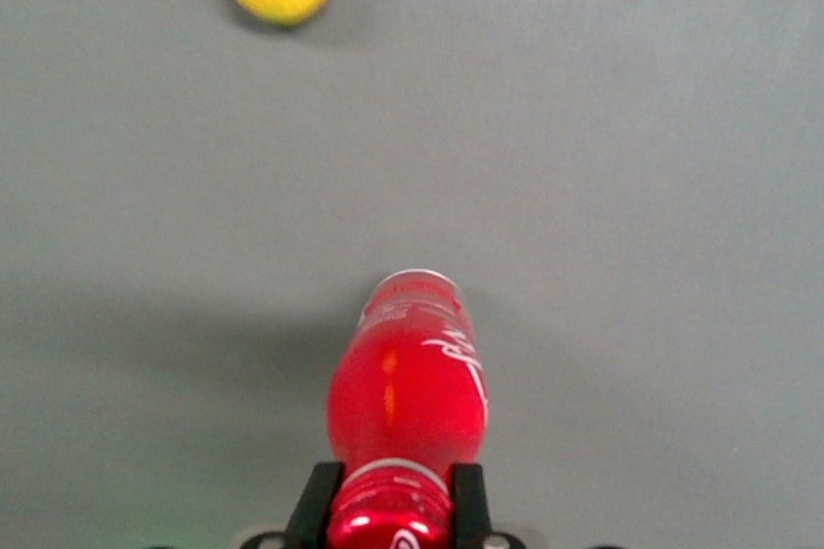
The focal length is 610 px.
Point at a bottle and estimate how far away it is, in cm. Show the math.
Location: (408, 399)
Edge pixels: (333, 445), (478, 450)
Span in the image = √((478 - 333)² + (450 - 445)²) = 145 px
Physical span ≈ 3.5 cm
Distance from the camera = focal length × physical span / span in the image = 610 × 3.5 / 145 = 14.7 cm
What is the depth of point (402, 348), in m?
0.162
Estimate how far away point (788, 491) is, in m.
0.374
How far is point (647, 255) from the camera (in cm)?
32.9
